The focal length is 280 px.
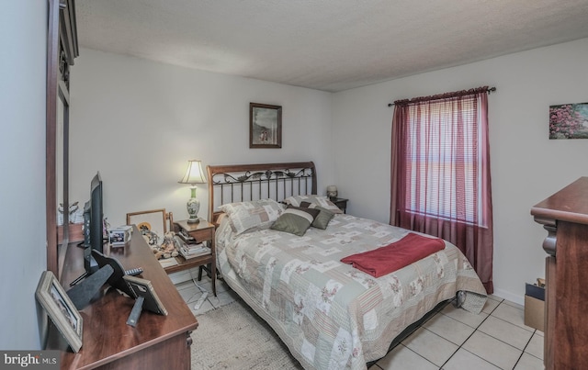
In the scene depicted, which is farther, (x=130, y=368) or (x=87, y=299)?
(x=87, y=299)

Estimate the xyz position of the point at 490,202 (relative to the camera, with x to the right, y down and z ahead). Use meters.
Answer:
(2.05, 0.18, 2.97)

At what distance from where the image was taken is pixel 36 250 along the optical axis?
0.84m

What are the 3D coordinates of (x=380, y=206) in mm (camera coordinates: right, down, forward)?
(1239, 301, 4062)

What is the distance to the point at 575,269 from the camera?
55 centimetres

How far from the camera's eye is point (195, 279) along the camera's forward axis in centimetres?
335

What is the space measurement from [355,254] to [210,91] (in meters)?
2.55

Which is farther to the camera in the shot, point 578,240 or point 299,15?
point 299,15

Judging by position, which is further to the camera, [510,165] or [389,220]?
[389,220]

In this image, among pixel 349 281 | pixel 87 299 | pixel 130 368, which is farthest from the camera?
pixel 349 281

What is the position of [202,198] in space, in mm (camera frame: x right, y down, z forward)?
(-1119, 169, 3484)

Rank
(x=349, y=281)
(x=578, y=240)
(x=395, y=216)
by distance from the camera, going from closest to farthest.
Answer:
1. (x=578, y=240)
2. (x=349, y=281)
3. (x=395, y=216)

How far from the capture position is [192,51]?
279 cm

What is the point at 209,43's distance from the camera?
8.46 feet

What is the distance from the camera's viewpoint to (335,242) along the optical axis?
278 cm

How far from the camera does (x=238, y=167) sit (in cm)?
369

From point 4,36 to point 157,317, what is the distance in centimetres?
103

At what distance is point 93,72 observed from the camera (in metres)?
2.73

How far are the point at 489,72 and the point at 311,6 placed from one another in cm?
218

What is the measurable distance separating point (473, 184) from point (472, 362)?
1767 millimetres

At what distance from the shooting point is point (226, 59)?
3.00 meters

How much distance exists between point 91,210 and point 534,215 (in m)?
1.84

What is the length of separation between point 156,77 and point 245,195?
1717 mm
